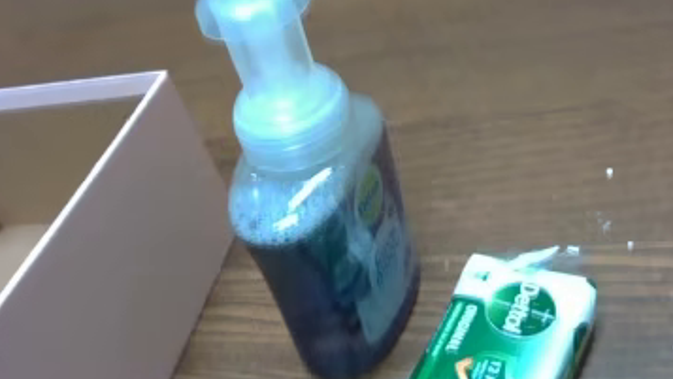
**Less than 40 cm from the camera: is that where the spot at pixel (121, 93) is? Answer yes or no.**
Yes.

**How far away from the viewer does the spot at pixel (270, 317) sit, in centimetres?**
~30.7 cm.

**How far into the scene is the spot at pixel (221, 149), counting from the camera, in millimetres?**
~434 mm.

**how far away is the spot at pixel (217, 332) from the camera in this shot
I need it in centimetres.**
~30.8 cm.

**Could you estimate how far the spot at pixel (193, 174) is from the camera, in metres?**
~0.322 m.

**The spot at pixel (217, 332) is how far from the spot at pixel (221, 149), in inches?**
~6.4 in.

